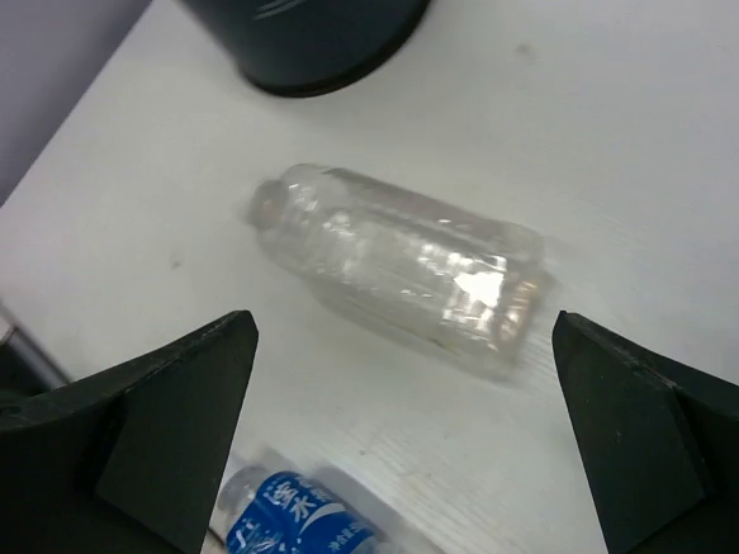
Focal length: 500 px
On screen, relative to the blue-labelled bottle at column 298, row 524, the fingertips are higher.
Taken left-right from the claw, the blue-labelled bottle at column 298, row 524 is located 5.8 centimeters left.
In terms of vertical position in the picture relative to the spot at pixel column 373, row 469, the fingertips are further up.
